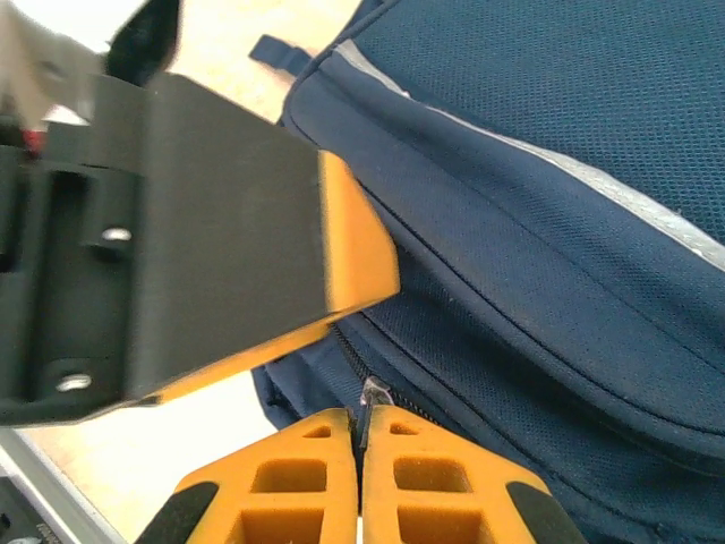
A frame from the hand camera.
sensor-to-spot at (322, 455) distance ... 2.8 inches
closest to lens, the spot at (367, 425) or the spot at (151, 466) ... the spot at (367, 425)
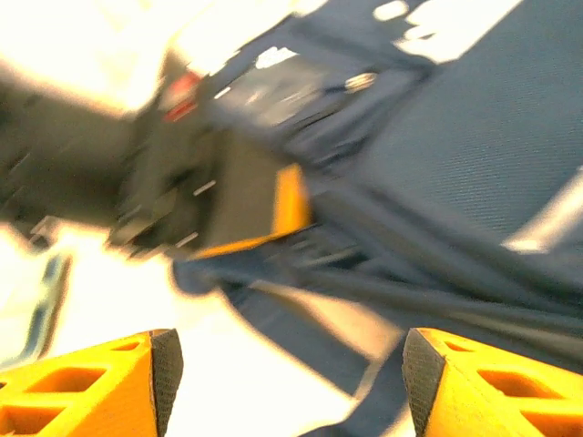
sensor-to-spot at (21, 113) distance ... 5.0 inches
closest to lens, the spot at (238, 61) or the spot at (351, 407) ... the spot at (351, 407)
